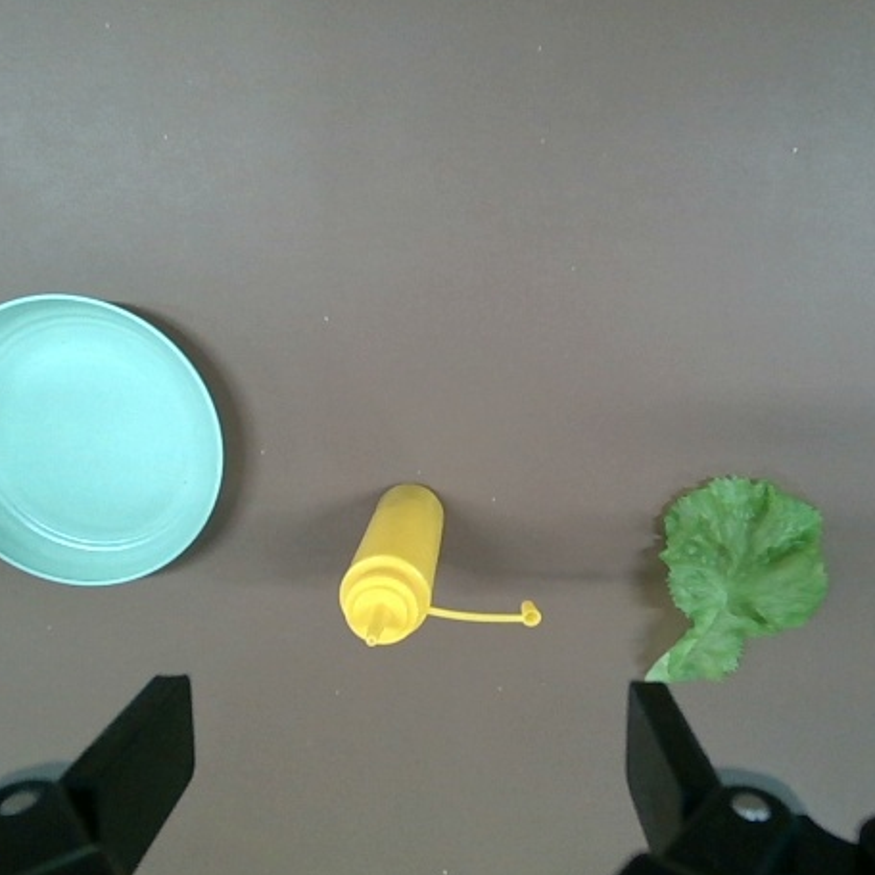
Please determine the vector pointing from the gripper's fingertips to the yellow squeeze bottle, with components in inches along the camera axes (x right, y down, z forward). (-1.0, 0.6, 8.2)
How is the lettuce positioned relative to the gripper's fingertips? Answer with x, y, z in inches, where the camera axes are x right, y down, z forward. (8.0, 1.2, 13.8)
